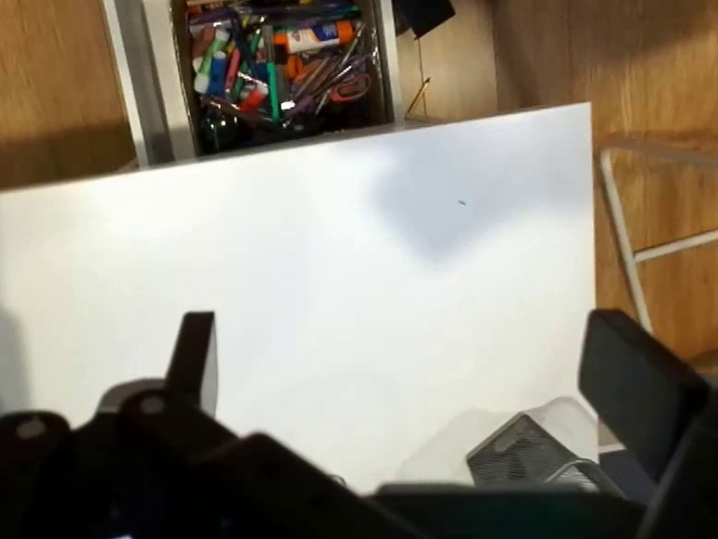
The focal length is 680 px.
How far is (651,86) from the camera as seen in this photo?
1.349 m

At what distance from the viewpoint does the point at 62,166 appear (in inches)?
47.11

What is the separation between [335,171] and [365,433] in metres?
0.231

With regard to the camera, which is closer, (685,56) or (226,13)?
(226,13)

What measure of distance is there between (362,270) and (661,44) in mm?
1029

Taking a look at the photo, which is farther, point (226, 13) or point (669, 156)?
point (669, 156)

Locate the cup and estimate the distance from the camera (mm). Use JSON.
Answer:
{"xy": [521, 455], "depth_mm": 609}

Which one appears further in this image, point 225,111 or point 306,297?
point 225,111

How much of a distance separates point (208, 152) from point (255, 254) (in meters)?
0.344

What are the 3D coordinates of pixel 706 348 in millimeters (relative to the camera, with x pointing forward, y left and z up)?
(1513, -708, -162)

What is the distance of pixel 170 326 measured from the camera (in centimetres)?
54.8

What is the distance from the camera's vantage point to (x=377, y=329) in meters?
0.578

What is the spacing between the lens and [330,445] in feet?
1.965

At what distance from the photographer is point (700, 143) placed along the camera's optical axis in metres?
1.396

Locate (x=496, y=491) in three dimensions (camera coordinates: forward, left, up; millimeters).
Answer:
(101, -19, -32)

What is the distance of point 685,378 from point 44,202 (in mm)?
489

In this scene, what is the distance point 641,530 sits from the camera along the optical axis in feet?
0.274

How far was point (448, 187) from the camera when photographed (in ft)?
1.827
